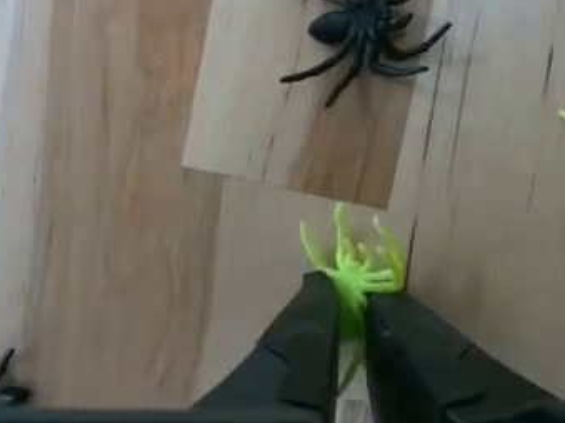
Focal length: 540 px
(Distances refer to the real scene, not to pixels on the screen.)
need distance the point at (x=395, y=34) to the point at (x=365, y=345)
Use a full sentence. Measured point to point, the point at (x=395, y=34) and the point at (x=365, y=345) are 5.4 centimetres apart.
How far is the point at (x=402, y=55) from where the picture was taken? Use a full sentence. The z-distance from the camera to the point at (x=402, y=55) is 9.3 centimetres.
In three-dimensional space, how far apart are the point at (x=402, y=55) and the point at (x=560, y=125)? Use a full sentence. The point at (x=402, y=55) and the point at (x=560, y=125) sit about 2.9 centimetres from each other.
What's the depth of the point at (x=395, y=34) in this frame? Use a full sentence. Looking through the camera, the point at (x=395, y=34) is about 9.4 centimetres away.
How far back from the lens is the point at (x=249, y=100)? Use a full sentence. The range from the camera to the point at (x=249, y=100) is 9.9 centimetres.
Judging from the image, how far is the point at (x=364, y=405) from the point at (x=9, y=140)? Use a full sentence. A straight line from the point at (x=364, y=405) to the point at (x=9, y=140) would be 8.7 centimetres long.
